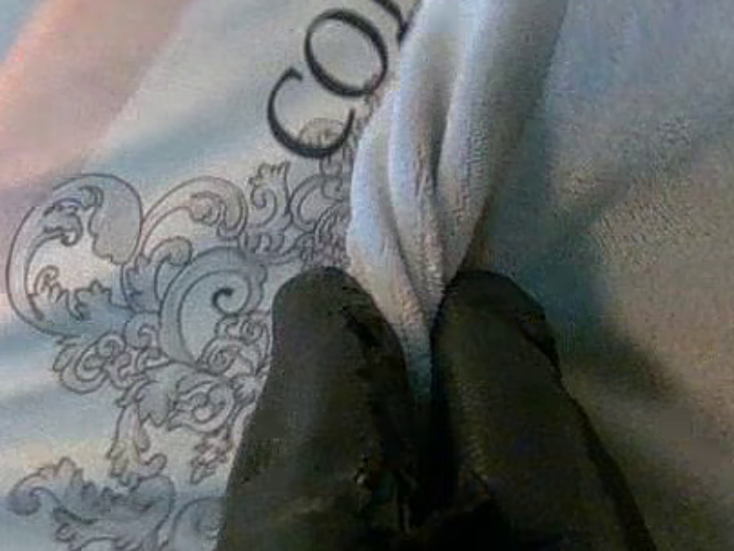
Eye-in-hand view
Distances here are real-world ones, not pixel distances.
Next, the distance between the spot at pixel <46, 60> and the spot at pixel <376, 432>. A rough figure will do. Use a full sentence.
Between the spot at pixel <46, 60> and the spot at pixel <376, 432>, the distance is 489 mm.
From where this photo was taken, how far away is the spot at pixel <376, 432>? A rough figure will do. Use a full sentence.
Looking through the camera, the spot at pixel <376, 432> is about 66 mm away.
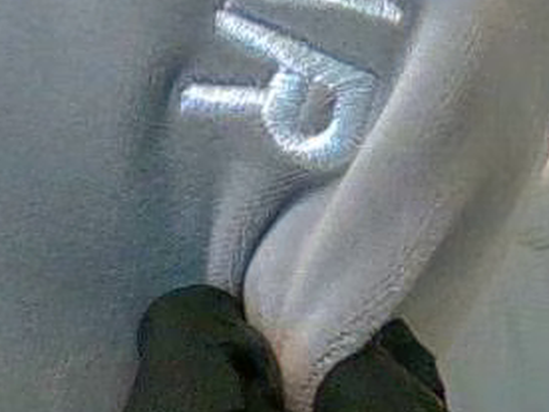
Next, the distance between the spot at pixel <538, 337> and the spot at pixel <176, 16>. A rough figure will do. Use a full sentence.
Between the spot at pixel <538, 337> and the spot at pixel <176, 16>, the distance is 247 mm.
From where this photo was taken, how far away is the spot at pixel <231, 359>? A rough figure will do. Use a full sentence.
Looking through the camera, the spot at pixel <231, 359> is about 77 mm away.
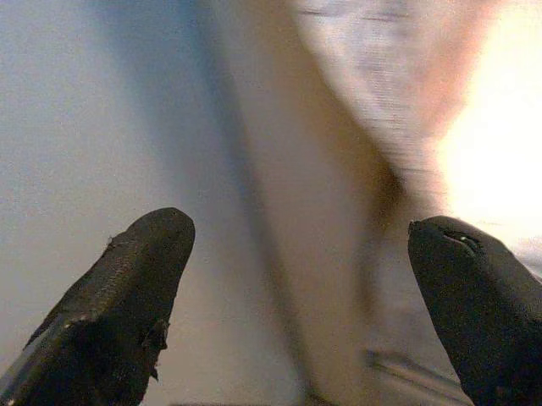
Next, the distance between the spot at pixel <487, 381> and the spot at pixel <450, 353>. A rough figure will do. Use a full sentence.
Between the spot at pixel <487, 381> and the spot at pixel <450, 353>, the distance is 12 mm.
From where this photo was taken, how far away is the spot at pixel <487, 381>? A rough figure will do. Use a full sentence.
Looking through the camera, the spot at pixel <487, 381> is about 68 mm away.
